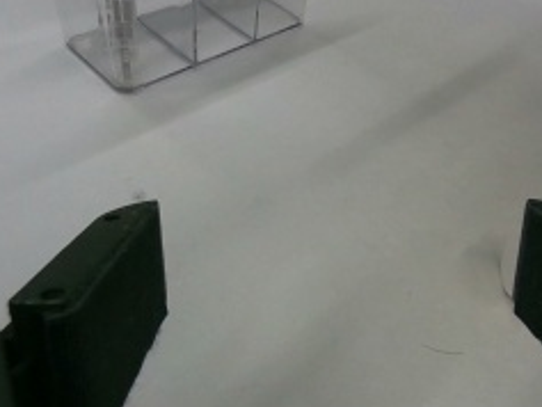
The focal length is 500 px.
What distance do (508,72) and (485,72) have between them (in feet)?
0.051

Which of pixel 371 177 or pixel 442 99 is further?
pixel 442 99

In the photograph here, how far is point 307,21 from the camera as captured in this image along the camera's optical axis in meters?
0.307

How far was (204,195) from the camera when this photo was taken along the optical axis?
0.670ft

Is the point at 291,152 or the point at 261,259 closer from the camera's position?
the point at 261,259

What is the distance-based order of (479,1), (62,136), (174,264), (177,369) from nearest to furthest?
(177,369)
(174,264)
(62,136)
(479,1)

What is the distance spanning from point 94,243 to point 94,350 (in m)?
0.018

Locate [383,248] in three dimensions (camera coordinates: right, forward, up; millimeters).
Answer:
(44, 194, -18)

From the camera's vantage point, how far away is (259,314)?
0.559 ft

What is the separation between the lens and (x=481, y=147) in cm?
24.1

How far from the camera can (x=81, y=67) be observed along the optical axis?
25.4 cm

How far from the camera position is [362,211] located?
0.675 ft

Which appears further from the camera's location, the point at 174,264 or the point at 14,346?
the point at 174,264

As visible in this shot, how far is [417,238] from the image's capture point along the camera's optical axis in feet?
0.650

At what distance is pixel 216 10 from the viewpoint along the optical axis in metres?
0.246

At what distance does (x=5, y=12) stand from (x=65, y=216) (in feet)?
0.520

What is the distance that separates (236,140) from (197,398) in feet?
0.382

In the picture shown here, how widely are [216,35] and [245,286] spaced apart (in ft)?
0.469

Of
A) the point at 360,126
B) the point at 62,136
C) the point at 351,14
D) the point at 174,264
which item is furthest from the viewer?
the point at 351,14

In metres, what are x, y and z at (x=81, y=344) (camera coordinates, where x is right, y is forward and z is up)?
(-0.025, 0.067, -0.018)

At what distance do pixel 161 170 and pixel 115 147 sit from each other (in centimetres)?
2.5

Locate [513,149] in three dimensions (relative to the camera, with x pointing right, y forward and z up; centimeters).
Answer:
(12.2, 24.1, 2.7)

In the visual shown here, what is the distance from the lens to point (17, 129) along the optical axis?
220 mm
